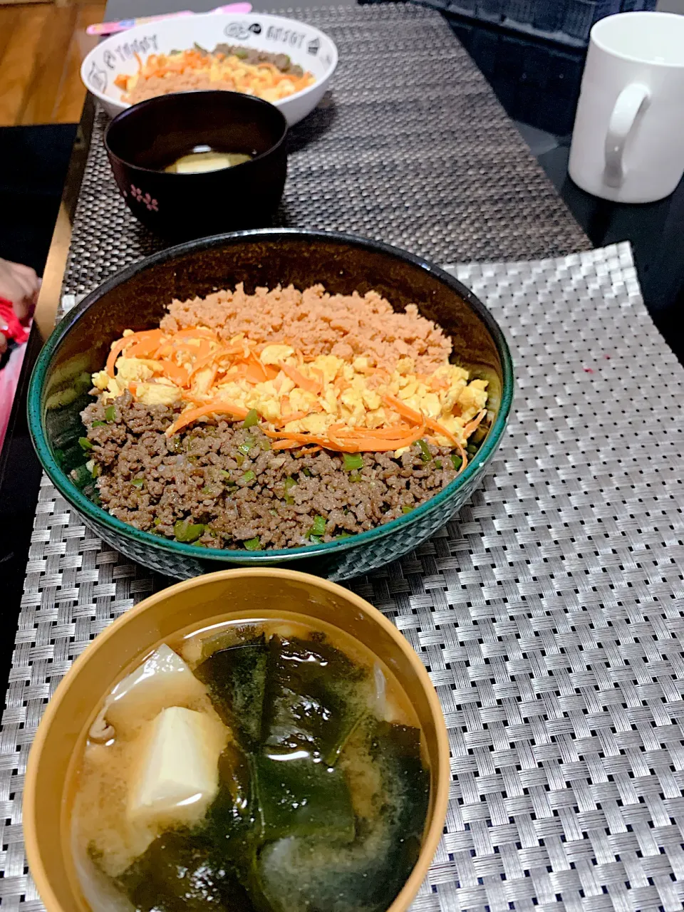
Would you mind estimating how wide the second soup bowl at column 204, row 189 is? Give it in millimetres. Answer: 94 mm
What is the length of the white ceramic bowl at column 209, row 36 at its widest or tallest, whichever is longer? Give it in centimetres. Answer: 16.7 cm
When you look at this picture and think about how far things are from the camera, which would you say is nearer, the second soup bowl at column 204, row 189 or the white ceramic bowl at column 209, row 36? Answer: the second soup bowl
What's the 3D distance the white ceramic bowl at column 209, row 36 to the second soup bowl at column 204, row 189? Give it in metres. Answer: 0.239 m
